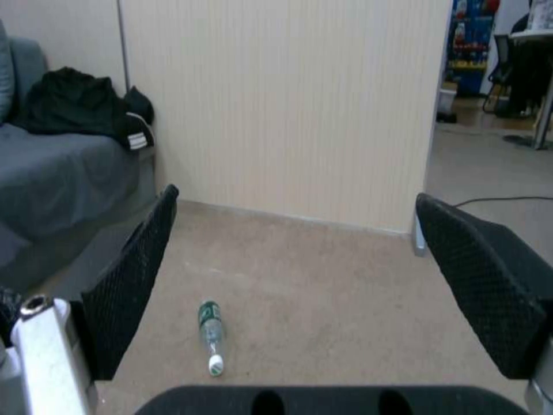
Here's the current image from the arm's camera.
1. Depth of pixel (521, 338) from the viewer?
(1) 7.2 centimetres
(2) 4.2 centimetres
(1) 7.2 centimetres
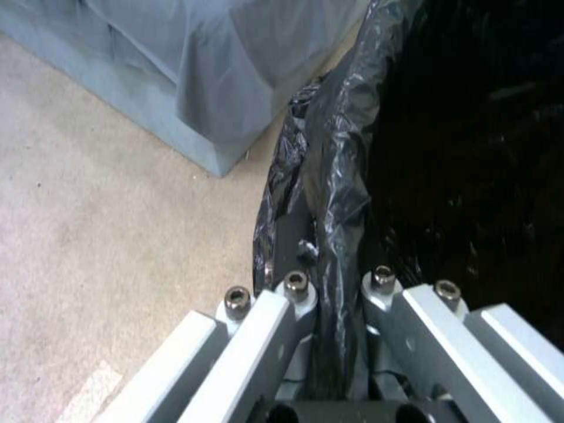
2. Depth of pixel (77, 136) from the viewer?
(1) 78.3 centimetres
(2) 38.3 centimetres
(1) 78.3 centimetres
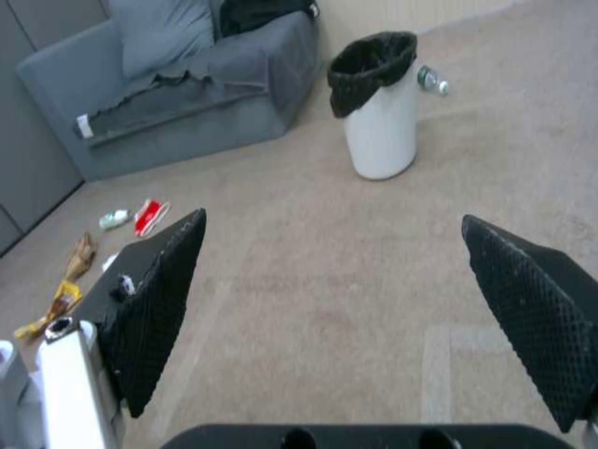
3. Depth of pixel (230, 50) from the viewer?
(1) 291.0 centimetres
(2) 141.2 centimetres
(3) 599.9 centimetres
(2) 141.2 centimetres
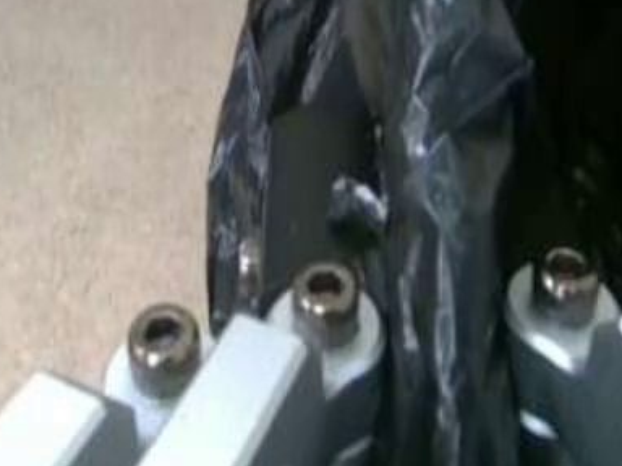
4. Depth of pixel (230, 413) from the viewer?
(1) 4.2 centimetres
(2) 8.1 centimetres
(2) 8.1 centimetres
